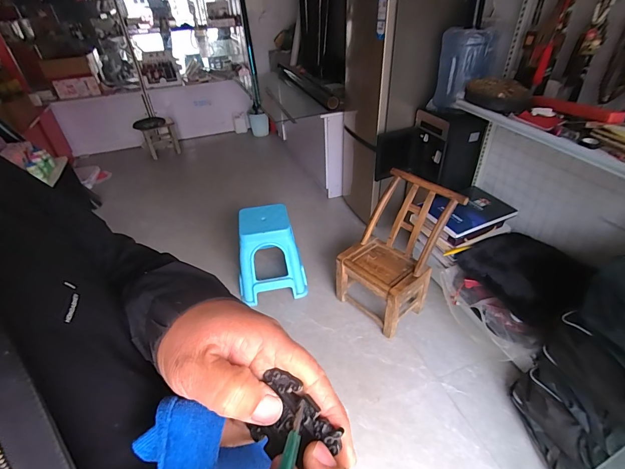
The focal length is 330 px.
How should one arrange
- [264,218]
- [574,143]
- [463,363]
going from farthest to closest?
[264,218], [463,363], [574,143]

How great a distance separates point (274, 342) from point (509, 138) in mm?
1902

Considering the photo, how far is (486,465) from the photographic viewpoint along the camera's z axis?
4.099ft

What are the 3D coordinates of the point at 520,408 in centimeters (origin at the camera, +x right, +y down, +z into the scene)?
(85.6, 71.6, 135.6)

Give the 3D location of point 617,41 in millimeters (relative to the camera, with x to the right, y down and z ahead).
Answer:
(1039, -658, 1124)

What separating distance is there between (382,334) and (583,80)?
4.547ft

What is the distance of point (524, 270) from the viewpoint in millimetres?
1503

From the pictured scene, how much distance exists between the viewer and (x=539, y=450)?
125.9 centimetres

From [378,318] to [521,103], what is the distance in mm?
1208

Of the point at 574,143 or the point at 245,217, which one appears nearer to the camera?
the point at 574,143

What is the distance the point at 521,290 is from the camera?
4.798 ft

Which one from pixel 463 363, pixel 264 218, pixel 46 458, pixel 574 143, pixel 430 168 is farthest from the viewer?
pixel 430 168

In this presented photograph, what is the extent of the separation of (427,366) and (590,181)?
110.8 cm

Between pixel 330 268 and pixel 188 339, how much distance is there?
199.3cm

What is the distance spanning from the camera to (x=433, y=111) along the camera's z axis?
186.5cm

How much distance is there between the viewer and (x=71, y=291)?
22.4cm

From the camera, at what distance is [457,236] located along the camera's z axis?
1.707 metres

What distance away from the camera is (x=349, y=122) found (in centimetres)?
241.7

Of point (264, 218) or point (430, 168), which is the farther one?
point (430, 168)

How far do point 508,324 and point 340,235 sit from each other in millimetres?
1278

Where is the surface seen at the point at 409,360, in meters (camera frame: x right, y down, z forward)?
(0.481, 0.622, 1.628)

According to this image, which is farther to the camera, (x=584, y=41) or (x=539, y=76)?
(x=539, y=76)

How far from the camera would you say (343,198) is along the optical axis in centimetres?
291.3
